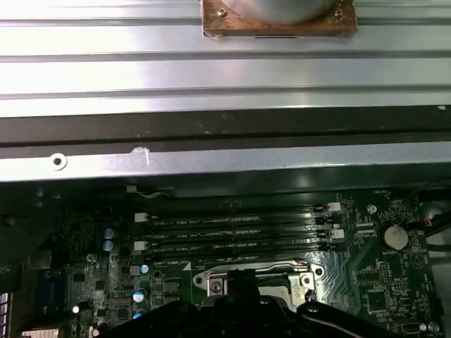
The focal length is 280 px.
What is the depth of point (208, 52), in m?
0.274
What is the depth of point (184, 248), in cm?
21.7
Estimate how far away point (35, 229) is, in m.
0.155
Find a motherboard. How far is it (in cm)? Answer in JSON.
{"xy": [347, 251], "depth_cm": 22.6}
